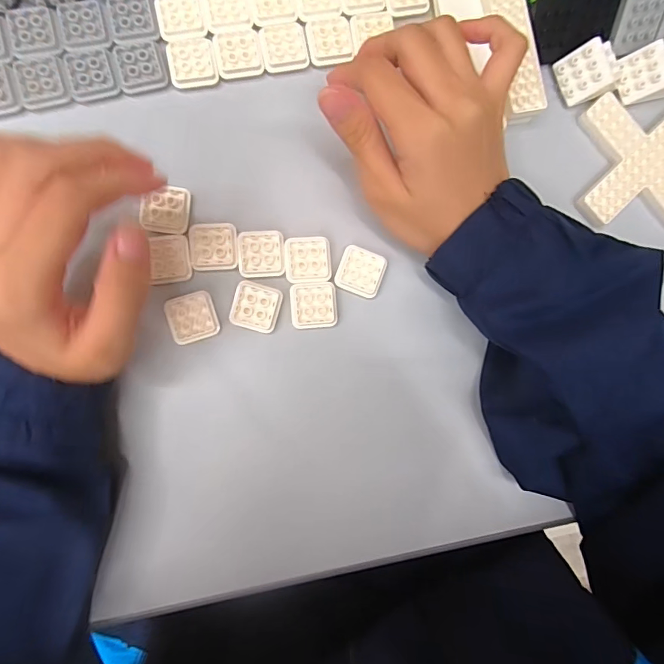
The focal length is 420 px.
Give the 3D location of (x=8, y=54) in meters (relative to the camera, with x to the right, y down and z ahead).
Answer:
(-0.186, -0.159, 0.240)

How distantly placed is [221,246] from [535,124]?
221 millimetres

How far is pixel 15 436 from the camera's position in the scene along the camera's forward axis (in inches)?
7.77

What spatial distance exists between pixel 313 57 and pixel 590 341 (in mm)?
230

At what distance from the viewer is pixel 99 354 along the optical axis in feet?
0.589

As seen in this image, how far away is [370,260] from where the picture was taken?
258 millimetres

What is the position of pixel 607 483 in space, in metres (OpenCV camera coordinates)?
(0.166, 0.091, 0.251)

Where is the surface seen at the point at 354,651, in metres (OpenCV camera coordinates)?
(0.013, 0.183, 0.239)

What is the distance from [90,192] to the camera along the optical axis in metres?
0.164

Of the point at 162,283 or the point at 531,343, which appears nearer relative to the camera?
the point at 531,343

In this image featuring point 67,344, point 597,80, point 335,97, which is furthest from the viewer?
point 597,80

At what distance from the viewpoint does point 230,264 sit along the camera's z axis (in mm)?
251

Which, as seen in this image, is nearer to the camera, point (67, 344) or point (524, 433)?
point (67, 344)

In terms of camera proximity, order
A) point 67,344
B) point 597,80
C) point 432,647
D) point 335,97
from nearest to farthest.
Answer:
1. point 67,344
2. point 335,97
3. point 432,647
4. point 597,80

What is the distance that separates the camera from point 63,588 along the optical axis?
211 mm

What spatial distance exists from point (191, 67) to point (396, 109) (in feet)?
0.447

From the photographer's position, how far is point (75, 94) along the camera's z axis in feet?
0.802

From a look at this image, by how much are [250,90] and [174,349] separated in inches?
6.54

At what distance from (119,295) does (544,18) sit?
0.953ft

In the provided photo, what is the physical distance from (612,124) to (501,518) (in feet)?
0.885

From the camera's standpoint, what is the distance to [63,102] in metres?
0.245

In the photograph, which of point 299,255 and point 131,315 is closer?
point 131,315

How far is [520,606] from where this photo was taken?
0.237m
